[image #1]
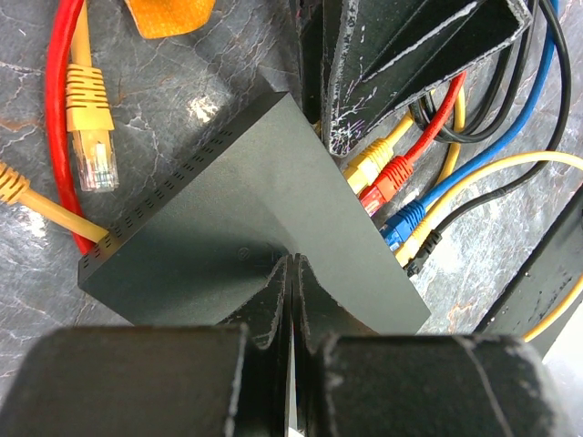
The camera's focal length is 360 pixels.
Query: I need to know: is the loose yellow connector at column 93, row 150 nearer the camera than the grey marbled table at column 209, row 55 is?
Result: yes
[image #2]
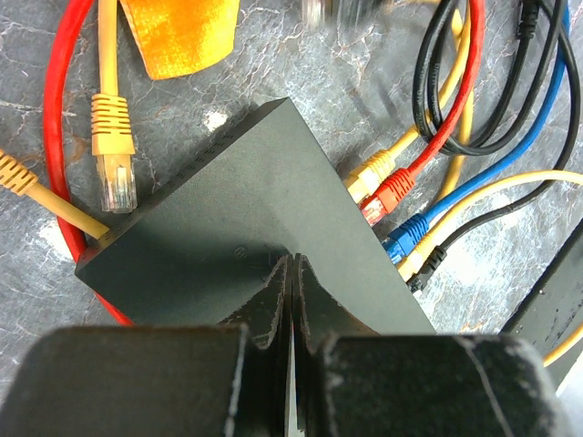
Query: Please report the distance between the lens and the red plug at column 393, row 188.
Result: 17.7 centimetres
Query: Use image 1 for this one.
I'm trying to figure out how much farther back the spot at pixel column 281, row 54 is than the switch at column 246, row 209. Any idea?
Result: 2.8 centimetres
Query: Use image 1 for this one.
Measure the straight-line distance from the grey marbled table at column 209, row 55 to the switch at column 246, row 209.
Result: 6.9 centimetres
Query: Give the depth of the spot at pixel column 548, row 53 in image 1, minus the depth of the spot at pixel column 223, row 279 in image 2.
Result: 9.4 centimetres
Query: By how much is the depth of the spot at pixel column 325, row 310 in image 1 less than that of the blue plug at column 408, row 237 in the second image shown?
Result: 10.4 centimetres
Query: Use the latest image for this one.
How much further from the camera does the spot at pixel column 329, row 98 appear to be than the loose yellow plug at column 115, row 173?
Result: 4.7 centimetres
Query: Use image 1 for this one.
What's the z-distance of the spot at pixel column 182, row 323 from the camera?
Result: 13.5 centimetres
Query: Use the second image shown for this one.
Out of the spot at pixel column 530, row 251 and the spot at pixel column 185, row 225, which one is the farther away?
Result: the spot at pixel column 530, row 251
